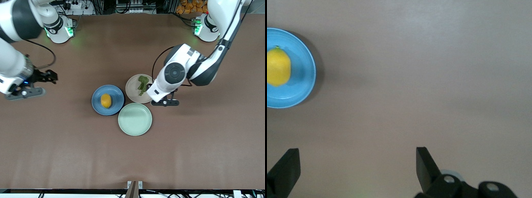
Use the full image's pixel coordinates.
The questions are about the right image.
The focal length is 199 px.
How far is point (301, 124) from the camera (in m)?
0.539
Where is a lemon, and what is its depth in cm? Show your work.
Pixel: (276, 66)
Edge pixels: (275, 46), (275, 86)
Size in pixels = 86 - 46 = 40 px
Physical size ≈ 9.1 cm
Distance = focal length * physical size / size in pixels = 199 * 9.1 / 40 = 45.3 cm
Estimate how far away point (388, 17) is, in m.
0.467
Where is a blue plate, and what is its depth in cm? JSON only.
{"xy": [301, 85], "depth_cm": 49.3}
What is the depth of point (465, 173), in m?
0.598
